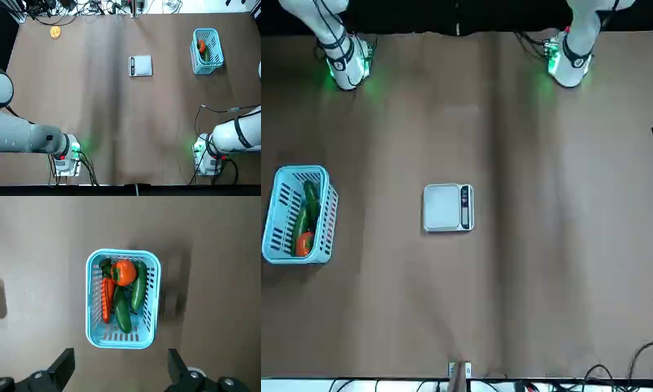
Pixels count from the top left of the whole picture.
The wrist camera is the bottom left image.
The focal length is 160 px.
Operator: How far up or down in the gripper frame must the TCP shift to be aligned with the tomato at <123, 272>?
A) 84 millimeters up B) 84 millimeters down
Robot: A)
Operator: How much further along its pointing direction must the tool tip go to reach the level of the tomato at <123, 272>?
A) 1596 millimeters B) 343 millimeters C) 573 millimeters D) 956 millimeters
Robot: B)
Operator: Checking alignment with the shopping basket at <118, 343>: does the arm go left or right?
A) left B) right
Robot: A)
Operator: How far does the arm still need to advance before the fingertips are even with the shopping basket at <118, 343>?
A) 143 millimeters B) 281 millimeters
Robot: B)
